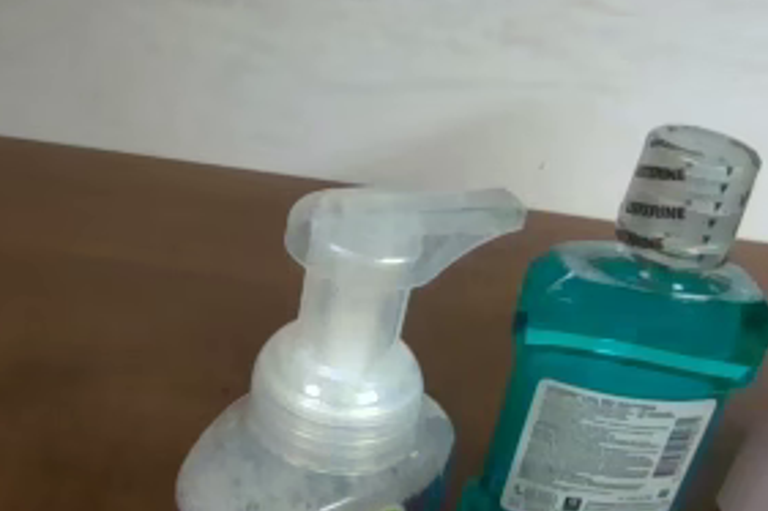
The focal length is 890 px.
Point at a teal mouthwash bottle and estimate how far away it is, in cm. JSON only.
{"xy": [643, 321], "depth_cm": 25.6}
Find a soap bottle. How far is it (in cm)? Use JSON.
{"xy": [310, 490], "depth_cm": 20.5}
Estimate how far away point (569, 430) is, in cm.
27.9
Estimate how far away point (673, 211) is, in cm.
24.4
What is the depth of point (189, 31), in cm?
57.6
